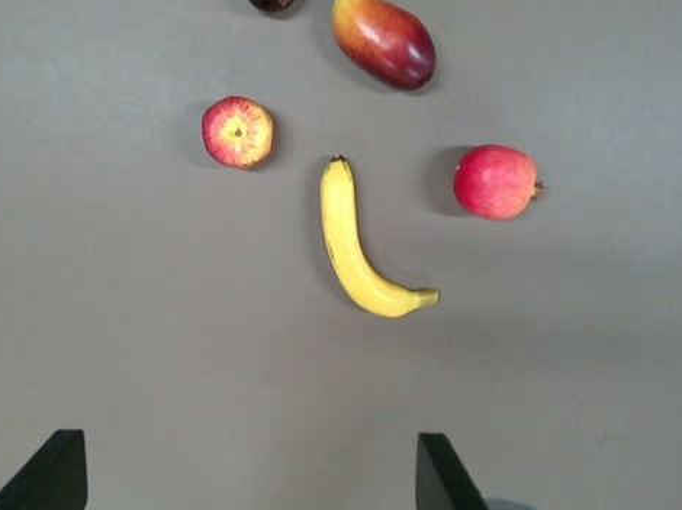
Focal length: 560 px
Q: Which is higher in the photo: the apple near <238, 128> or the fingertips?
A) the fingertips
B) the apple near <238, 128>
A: B) the apple near <238, 128>
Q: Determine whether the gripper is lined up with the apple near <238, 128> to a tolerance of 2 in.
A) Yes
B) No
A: B) No
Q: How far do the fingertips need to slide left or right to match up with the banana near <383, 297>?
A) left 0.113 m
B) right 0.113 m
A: B) right 0.113 m
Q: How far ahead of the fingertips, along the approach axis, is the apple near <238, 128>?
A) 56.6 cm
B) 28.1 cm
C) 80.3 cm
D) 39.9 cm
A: D) 39.9 cm
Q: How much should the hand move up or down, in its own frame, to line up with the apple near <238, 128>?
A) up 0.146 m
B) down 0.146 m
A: A) up 0.146 m
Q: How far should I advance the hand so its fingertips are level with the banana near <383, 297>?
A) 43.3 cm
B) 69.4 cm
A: A) 43.3 cm
